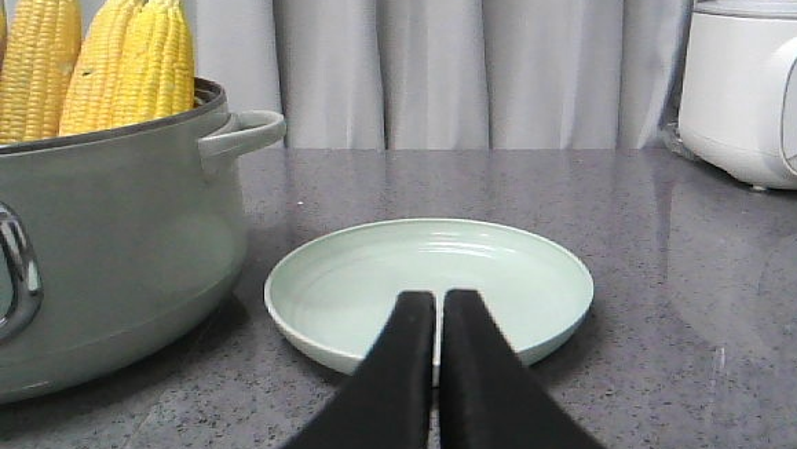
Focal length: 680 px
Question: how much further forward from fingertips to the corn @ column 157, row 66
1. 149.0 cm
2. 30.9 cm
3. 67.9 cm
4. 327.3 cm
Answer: 2

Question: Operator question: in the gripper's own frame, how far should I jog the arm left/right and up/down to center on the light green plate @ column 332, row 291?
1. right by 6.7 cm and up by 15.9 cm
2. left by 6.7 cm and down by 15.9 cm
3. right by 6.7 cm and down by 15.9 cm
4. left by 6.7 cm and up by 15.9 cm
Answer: 2

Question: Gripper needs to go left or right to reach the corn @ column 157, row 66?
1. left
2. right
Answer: 1

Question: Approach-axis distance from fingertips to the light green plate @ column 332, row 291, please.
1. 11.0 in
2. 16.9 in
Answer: 1

